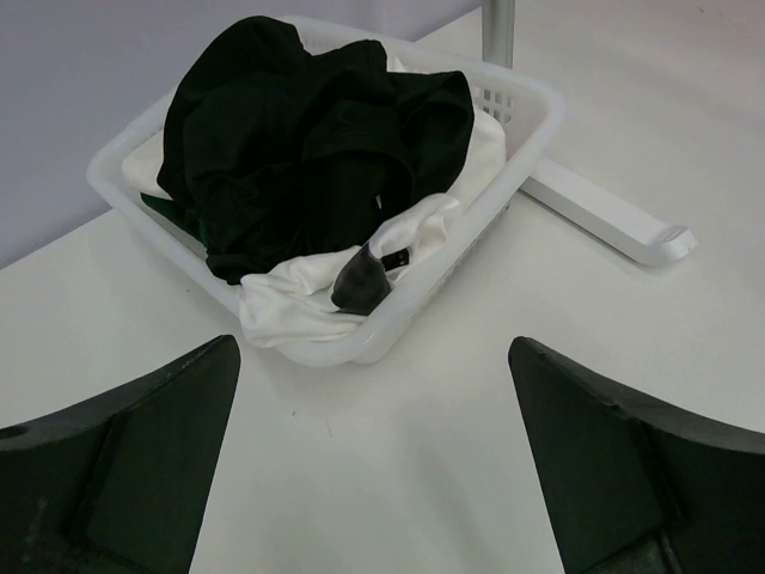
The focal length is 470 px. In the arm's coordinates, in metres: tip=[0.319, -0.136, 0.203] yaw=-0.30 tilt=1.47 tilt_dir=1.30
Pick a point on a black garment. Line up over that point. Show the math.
Black garment: pixel (295, 150)
Spot straight below the gripper: (451, 484)
Offset right in the picture ≈ -0.066 m
Offset up in the picture ≈ 0.166 m
Picture right, in the arm's axes = (cos(yaw), sin(yaw)) = (cos(-0.30), sin(-0.30)) = (0.955, -0.296)
Picture up, in the arm's axes = (-sin(yaw), cos(yaw)) = (0.296, 0.955)
Move = offset right * picture right + offset up * picture up = -0.066 * (0.955, -0.296) + 0.166 * (0.296, 0.955) = (-0.014, 0.178) m
Target = tip + move = (0.319, -0.136) + (-0.014, 0.178) = (0.305, 0.042) m
Distance to move = sqrt((-0.014)^2 + 0.178^2) = 0.179 m
Lined up already (within 0.02 m)? 0.179 >= 0.02, so no
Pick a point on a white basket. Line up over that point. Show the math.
White basket: pixel (530, 108)
Spot straight below the gripper: (451, 484)
Offset right in the picture ≈ 0.087 m
Offset up in the picture ≈ 0.234 m
Picture right, in the arm's axes = (cos(yaw), sin(yaw)) = (cos(-0.30), sin(-0.30)) = (0.955, -0.296)
Picture up, in the arm's axes = (-sin(yaw), cos(yaw)) = (0.296, 0.955)
Move = offset right * picture right + offset up * picture up = 0.087 * (0.955, -0.296) + 0.234 * (0.296, 0.955) = (0.152, 0.198) m
Target = tip + move = (0.319, -0.136) + (0.152, 0.198) = (0.471, 0.062) m
Distance to move = sqrt(0.152^2 + 0.198^2) = 0.250 m
Lined up already (within 0.02 m)? 0.250 >= 0.02, so no
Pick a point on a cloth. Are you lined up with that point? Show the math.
Cloth: pixel (288, 304)
Spot straight below the gripper: (451, 484)
Offset right in the picture ≈ -0.068 m
Offset up in the picture ≈ 0.069 m
Picture right, in the arm's axes = (cos(yaw), sin(yaw)) = (cos(-0.30), sin(-0.30)) = (0.955, -0.296)
Picture up, in the arm's axes = (-sin(yaw), cos(yaw)) = (0.296, 0.955)
Move = offset right * picture right + offset up * picture up = -0.068 * (0.955, -0.296) + 0.069 * (0.296, 0.955) = (-0.045, 0.086) m
Target = tip + move = (0.319, -0.136) + (-0.045, 0.086) = (0.274, -0.050) m
Distance to move = sqrt((-0.045)^2 + 0.086^2) = 0.097 m
Lined up (within 0.02 m)? 0.097 >= 0.02, so no
